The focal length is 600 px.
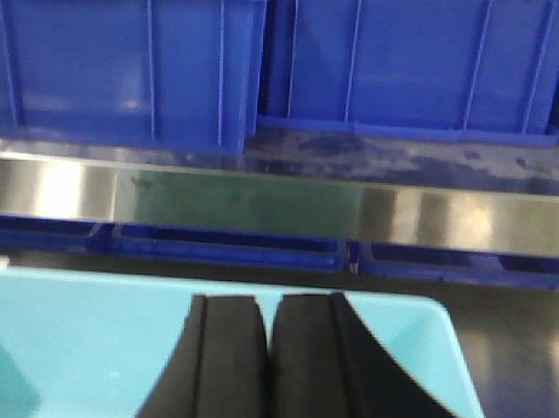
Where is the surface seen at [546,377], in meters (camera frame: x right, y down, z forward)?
(0.209, 0.132, 0.490)

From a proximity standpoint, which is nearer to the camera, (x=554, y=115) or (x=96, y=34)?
(x=96, y=34)

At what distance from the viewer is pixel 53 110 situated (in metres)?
0.55

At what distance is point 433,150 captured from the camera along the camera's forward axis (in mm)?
643

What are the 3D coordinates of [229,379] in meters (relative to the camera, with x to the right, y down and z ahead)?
(-0.007, 0.025, 0.088)

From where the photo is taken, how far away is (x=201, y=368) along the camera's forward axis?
91 millimetres

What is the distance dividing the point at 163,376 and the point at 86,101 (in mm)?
504

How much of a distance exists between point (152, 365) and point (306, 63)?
37.5cm

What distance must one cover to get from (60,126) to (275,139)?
0.707 ft

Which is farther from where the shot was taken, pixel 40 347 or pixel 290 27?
pixel 290 27

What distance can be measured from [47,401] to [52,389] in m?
0.01

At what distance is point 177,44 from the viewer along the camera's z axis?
0.53 meters

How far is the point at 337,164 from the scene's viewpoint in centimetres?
58.0

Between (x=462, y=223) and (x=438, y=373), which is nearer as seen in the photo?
(x=438, y=373)

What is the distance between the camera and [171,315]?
1.300ft

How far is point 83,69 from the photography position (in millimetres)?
543

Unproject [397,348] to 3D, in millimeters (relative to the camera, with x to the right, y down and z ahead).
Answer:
(77, 92, 406)

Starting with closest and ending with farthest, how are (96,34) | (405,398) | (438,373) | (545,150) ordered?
(405,398) → (438,373) → (96,34) → (545,150)

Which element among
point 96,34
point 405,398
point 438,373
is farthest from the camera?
point 96,34

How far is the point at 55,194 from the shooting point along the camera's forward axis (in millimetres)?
551

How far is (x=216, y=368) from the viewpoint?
0.299 feet

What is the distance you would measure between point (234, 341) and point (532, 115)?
2.178 feet

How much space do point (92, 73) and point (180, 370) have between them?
502 millimetres
